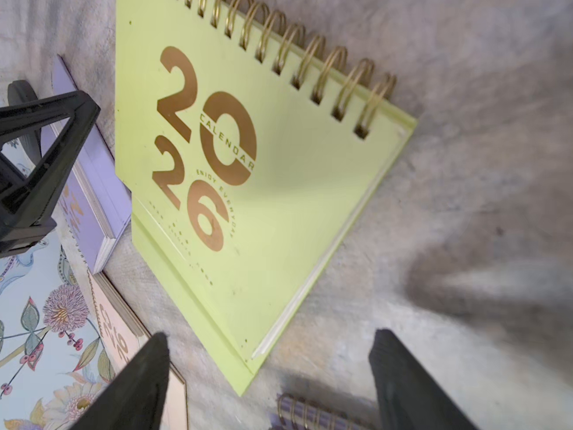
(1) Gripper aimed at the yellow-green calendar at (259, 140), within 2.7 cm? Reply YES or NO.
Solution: NO
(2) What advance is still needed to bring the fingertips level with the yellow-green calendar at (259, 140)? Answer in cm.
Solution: Looks like 4.7 cm.
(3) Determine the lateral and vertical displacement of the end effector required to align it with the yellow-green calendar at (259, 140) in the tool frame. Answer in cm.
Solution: It's 0.3 cm left and 5.2 cm up.
